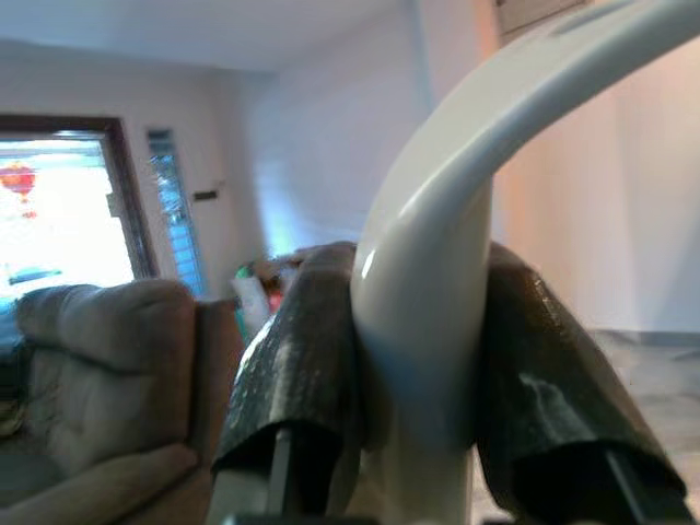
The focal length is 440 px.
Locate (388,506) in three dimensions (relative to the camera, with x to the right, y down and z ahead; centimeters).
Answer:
(0.7, 4.4, 7.7)

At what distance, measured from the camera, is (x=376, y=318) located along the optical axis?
63 mm

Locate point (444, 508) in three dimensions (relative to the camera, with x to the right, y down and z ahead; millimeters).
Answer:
(17, 44, 78)

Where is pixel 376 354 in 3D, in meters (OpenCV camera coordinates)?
(0.004, 0.014, 0.065)

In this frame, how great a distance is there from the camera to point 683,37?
8.2 cm

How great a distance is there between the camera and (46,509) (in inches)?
34.21

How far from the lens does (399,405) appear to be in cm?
6.7

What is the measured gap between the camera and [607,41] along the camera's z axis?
79mm

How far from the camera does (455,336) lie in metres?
0.063

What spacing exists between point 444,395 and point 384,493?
0.077 ft

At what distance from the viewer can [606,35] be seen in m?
0.079

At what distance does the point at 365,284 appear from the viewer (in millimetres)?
63

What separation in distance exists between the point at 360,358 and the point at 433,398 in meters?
0.013

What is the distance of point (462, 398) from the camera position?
0.067 metres

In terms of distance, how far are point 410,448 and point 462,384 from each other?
1.5 cm

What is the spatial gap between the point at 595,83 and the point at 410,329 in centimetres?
5.9
